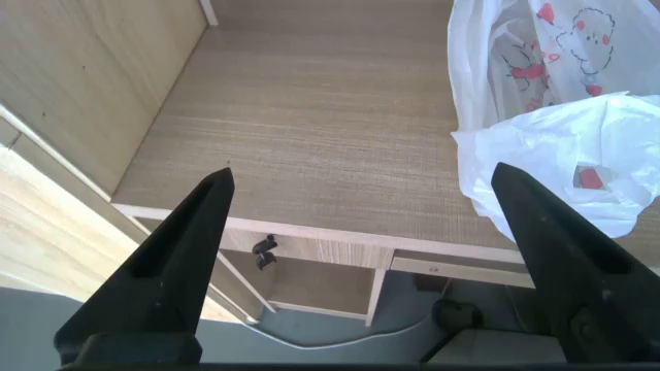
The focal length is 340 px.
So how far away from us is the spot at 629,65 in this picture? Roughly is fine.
0.33 metres
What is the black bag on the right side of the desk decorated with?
The bag is white, not black, and it has a cartoon animal drawing with pink and red details.
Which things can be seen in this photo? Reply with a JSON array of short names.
["wooden desk", "white plastic bag", "black gripper fingers", "wooden panel", "light-coloured cable", "grey floor"]
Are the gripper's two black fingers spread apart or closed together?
Spread apart
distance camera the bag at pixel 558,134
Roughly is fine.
0.19 metres
